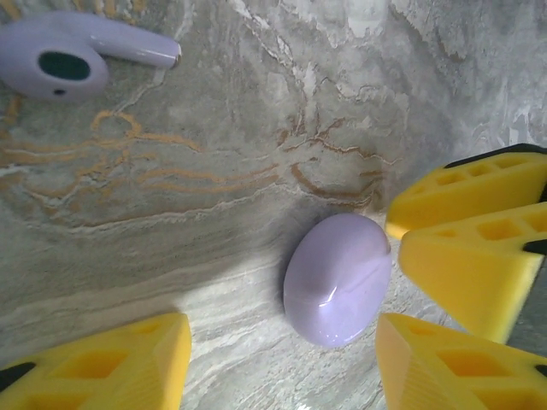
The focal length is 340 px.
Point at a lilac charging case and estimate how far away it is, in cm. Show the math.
Position in the image: (338, 271)
Opposite edges: (311, 343), (362, 216)
Span in pixels = √((362 − 311)² + (343 − 216)²) = 137 px
Actual span ≈ 4.6 cm
Distance = focal length × actual span ÷ span in pixels = 340 × 4.6 ÷ 137 = 11.4 cm
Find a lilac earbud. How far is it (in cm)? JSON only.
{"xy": [49, 50], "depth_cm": 4.8}
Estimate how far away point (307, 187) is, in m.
0.116
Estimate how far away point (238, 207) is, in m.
0.098
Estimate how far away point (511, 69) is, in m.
0.236
